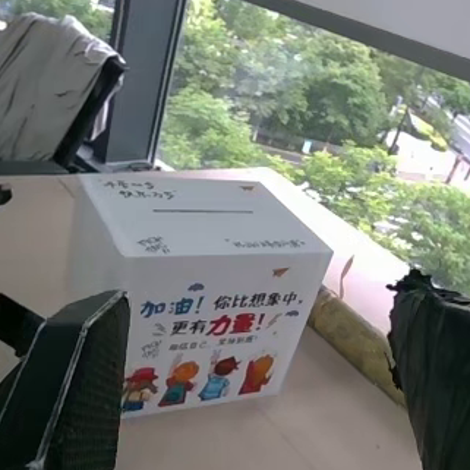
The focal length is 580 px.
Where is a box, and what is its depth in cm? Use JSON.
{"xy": [218, 268], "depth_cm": 45.3}
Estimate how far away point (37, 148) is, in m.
1.182
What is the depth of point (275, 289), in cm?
48.3
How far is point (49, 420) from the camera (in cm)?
6.4
